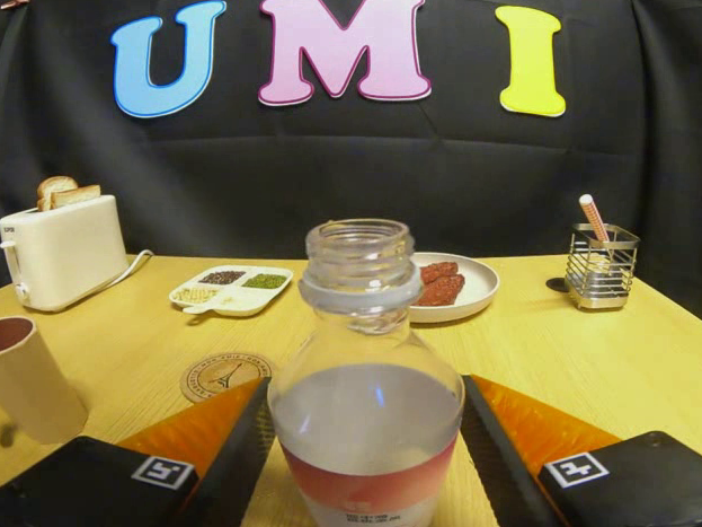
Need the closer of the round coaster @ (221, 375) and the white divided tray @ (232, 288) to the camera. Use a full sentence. Of the round coaster @ (221, 375) and the white divided tray @ (232, 288), the lower depth value goes to the round coaster.
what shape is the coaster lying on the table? round and flat
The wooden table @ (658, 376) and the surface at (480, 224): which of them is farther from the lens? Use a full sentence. Ranking the wooden table @ (658, 376) and the surface at (480, 224) by depth, the farther comes out as the surface at (480, 224).
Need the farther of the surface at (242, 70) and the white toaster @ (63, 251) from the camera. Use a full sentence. Of the surface at (242, 70) and the white toaster @ (63, 251), the one farther from the camera is the surface at (242, 70).
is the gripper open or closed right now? it's partly open, with its fingers on either side of the bottle.
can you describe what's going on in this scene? a gripper with orange and black fingers is around a clear, open-topped bottle over a light wooden table. on the table there's a white toaster with bread, a divided dish of small foods, a plate of reddish-brown food, a cup and a metal wire basket. big colorful letters hang on a black cloth behind it all.
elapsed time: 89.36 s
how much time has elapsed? 89.36 s
